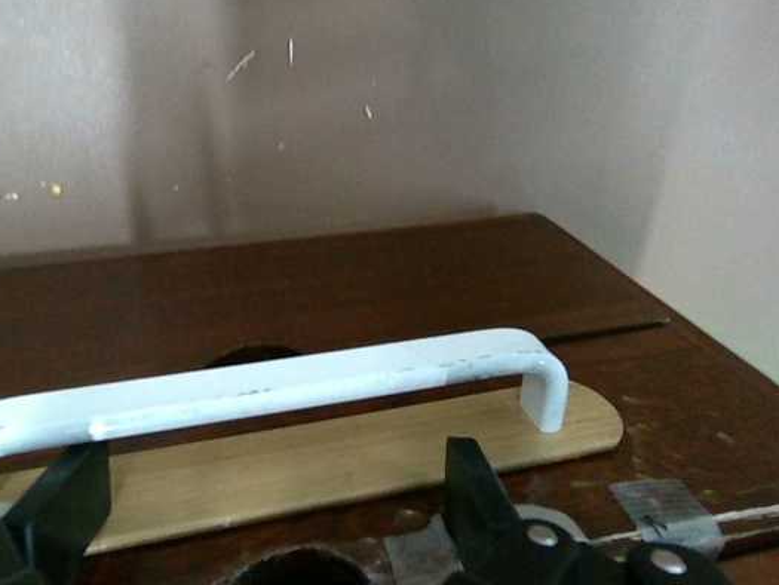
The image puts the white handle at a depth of 13.3 cm.
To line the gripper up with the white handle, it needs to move 5.9 cm left.
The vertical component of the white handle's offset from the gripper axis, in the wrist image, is 2.0 cm up.
